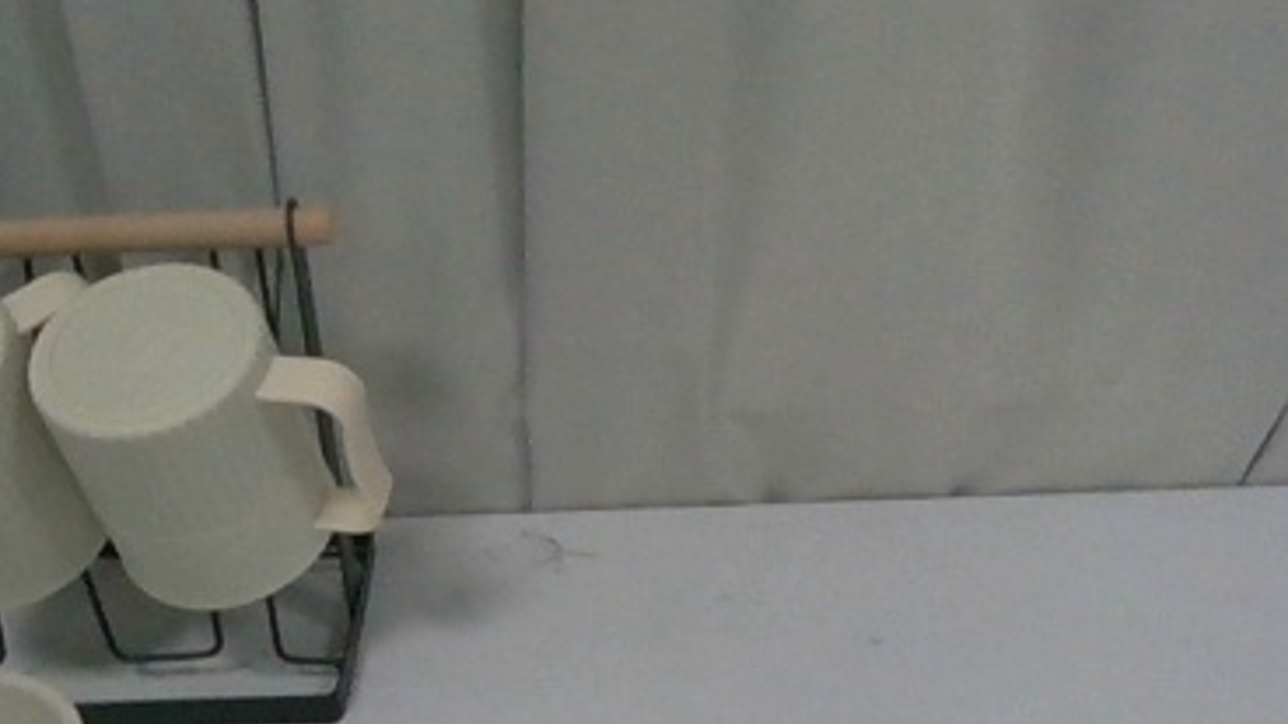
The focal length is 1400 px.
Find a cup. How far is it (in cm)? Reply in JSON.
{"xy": [166, 396], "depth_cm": 42.0}
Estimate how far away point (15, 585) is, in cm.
48.0
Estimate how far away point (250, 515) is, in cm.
45.8
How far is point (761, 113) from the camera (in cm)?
52.5
